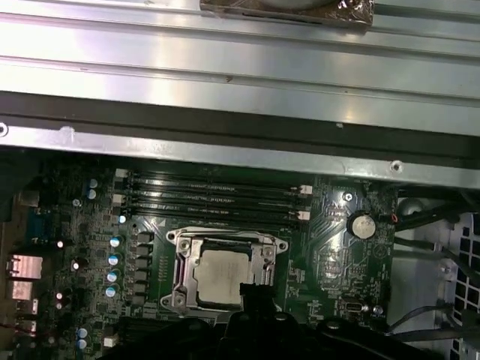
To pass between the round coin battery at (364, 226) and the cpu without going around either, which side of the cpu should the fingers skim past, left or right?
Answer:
right
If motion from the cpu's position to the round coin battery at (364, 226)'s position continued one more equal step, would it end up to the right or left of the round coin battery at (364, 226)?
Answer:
right
